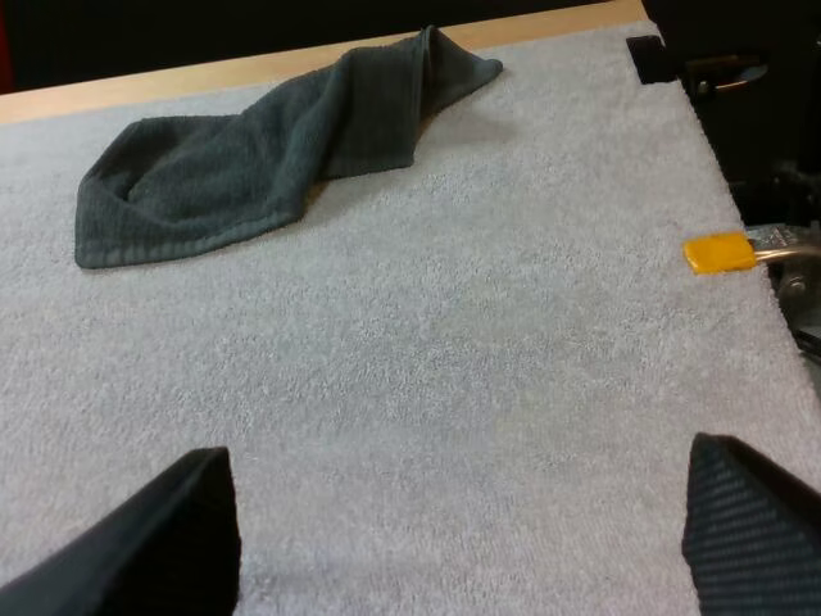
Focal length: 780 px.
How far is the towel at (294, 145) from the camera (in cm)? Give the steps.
Physical size ≈ 32.9 cm
Endpoints: (75, 218), (488, 82)
Size in the image = √((488 - 75)² + (218 - 82)²) = 435 px
Distance from the camera = focal length · physical size / size in the image = 780 · 32.9 / 435 = 59.0 cm
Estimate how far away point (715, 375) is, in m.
0.402
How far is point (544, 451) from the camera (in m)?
0.387
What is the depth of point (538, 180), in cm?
54.3
